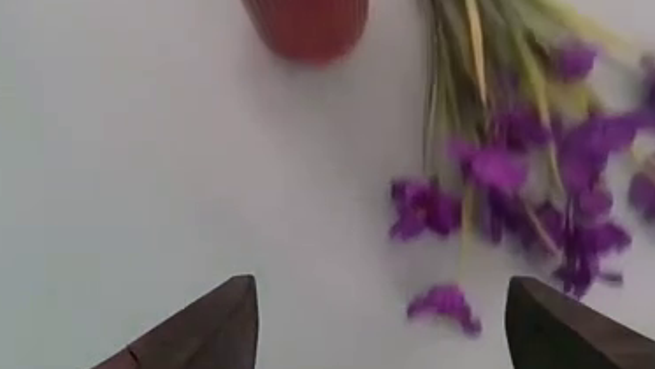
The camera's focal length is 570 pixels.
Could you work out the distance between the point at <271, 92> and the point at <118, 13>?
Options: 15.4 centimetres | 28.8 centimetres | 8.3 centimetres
8.3 centimetres
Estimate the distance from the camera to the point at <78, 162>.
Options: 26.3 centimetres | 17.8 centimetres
26.3 centimetres
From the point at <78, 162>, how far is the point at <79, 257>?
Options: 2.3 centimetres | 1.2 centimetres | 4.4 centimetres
4.4 centimetres
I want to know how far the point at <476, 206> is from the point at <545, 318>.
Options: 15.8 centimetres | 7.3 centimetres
15.8 centimetres
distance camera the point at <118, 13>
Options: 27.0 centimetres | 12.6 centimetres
27.0 centimetres
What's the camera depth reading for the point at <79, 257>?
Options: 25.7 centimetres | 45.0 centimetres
25.7 centimetres
